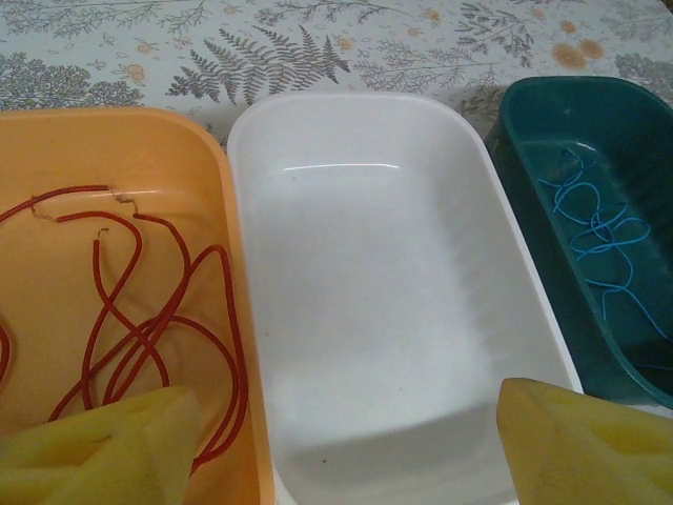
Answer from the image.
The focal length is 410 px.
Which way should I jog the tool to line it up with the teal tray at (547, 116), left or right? right
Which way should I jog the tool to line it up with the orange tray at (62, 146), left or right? left
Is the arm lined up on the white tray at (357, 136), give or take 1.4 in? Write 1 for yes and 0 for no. 1
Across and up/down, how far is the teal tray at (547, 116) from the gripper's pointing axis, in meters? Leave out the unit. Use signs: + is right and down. (0.171, -0.026)
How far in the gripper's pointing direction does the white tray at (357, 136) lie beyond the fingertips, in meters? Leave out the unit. 0.226
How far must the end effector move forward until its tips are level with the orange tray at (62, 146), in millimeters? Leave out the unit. 160
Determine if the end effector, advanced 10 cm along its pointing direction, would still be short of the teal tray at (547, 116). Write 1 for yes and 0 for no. 1
